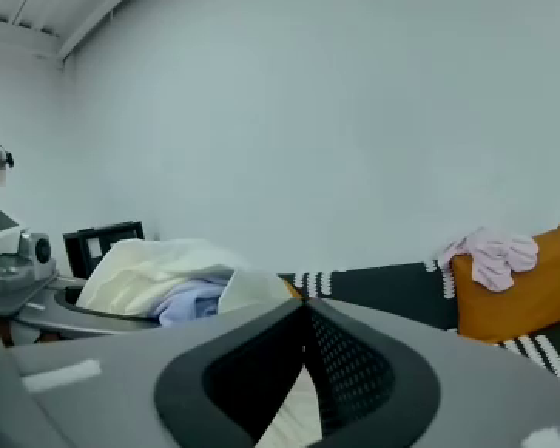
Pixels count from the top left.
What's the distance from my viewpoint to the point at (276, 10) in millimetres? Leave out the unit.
887

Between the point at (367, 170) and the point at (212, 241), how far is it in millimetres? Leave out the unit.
877

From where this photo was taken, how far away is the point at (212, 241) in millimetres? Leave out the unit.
1269

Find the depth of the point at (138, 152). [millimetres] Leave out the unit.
1398

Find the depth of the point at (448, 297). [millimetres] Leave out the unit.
779

